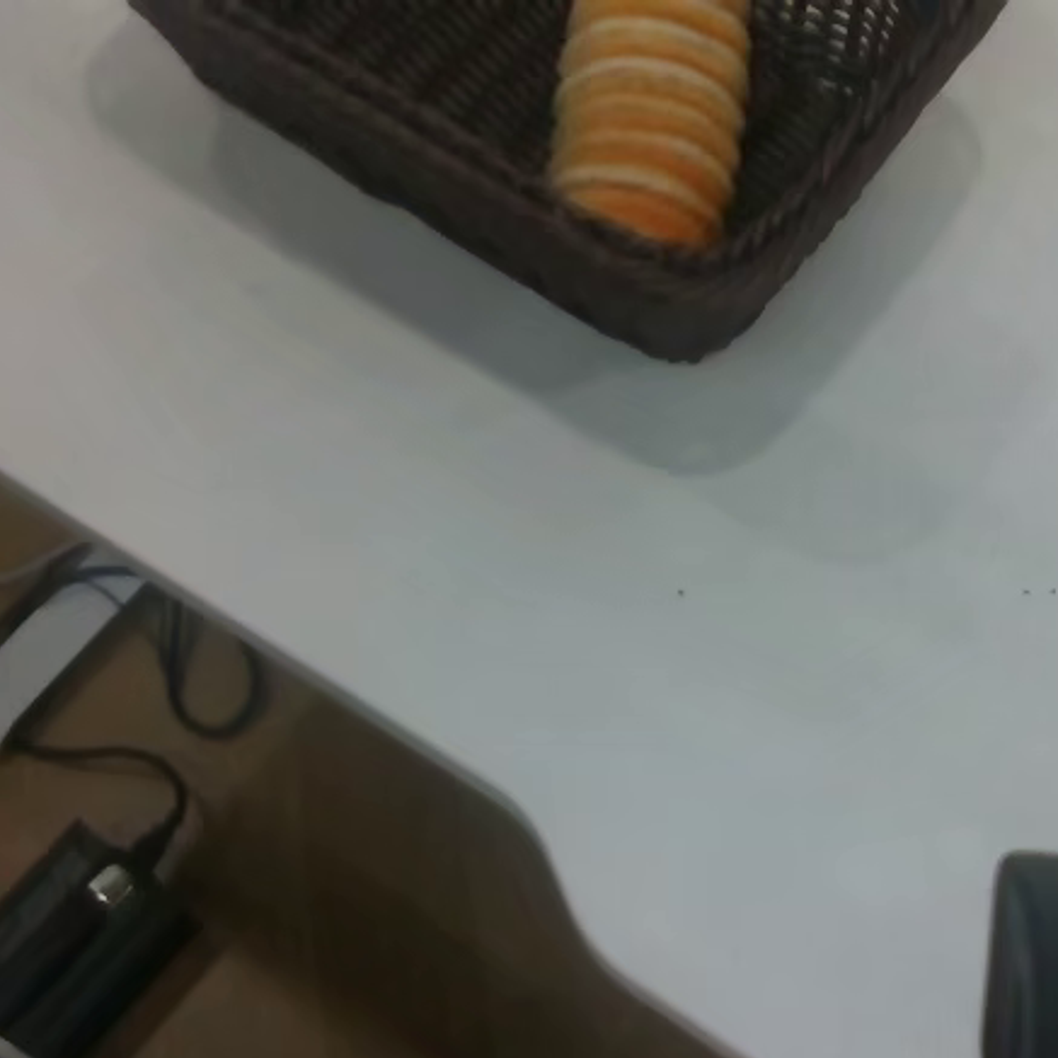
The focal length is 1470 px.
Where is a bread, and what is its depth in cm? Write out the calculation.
Location: (650, 110)
Edges: (556, 111), (744, 129)
Size in pixels = √((744 - 556)² + (129 - 111)²) = 189 px
True size ≈ 6.3 cm
Distance from the camera = focal length × true size / size in pixels = 1470 × 6.3 / 189 = 49.0 cm
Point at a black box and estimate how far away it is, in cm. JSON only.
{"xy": [64, 921], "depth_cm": 114.3}
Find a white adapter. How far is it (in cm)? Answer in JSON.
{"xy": [27, 664], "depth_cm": 128.1}
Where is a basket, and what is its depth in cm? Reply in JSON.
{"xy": [691, 313], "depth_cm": 42.1}
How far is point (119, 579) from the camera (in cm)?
131.8
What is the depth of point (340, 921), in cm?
120.1
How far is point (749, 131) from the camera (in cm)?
53.7
